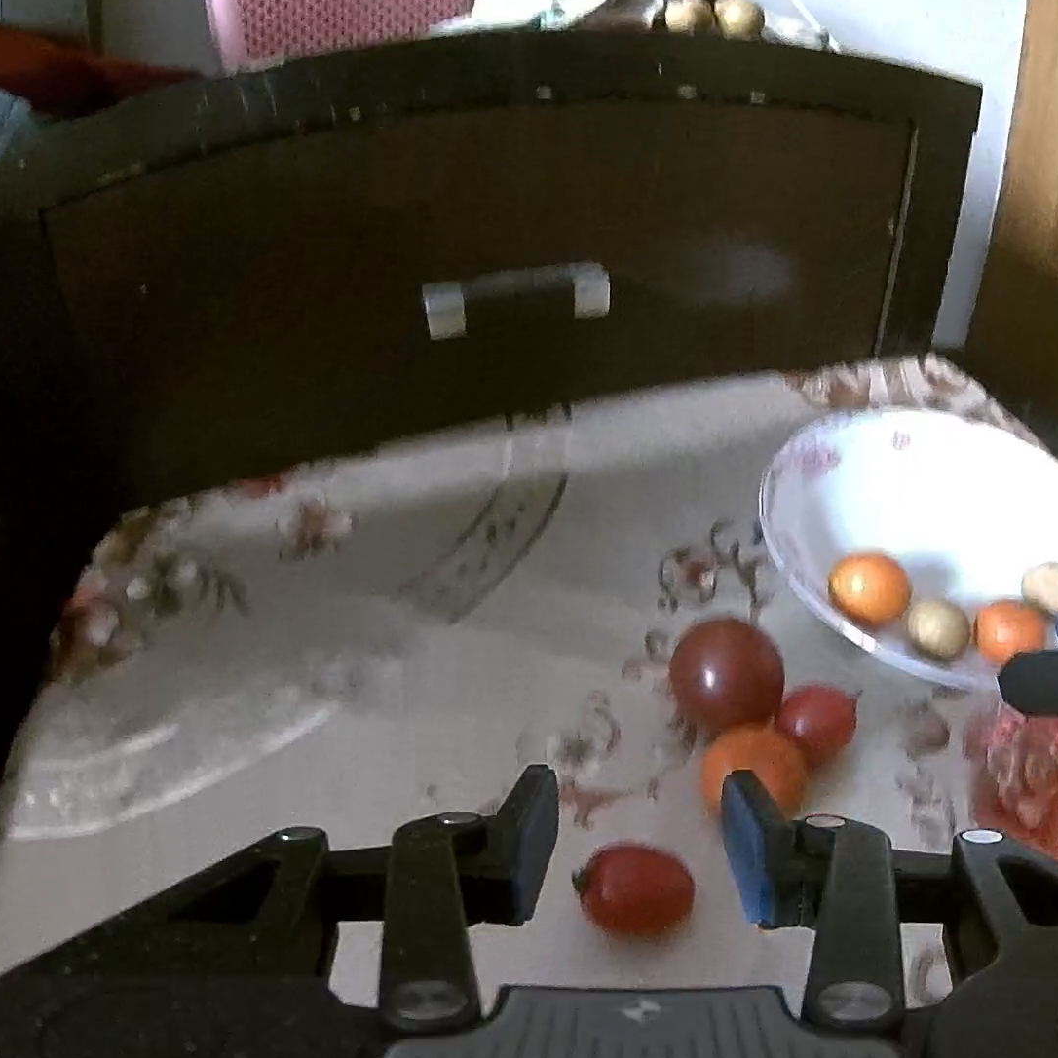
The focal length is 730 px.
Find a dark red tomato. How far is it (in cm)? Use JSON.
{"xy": [635, 891], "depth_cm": 19.0}
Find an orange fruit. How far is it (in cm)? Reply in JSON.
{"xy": [760, 750], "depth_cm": 21.9}
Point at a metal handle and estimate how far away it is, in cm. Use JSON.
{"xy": [592, 284], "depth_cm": 30.8}
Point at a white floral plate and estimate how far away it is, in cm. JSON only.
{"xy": [961, 500], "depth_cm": 32.7}
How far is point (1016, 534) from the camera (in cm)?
31.2
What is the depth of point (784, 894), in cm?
10.2
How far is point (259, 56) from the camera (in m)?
0.319
